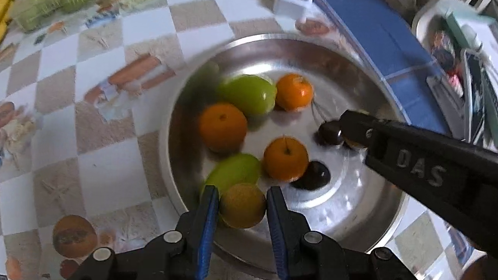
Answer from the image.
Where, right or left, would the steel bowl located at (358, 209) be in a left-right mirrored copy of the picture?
left

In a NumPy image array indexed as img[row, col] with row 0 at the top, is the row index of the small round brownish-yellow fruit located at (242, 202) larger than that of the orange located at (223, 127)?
yes

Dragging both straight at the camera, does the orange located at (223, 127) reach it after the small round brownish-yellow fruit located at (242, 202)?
yes

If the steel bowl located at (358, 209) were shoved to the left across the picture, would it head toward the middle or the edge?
the middle

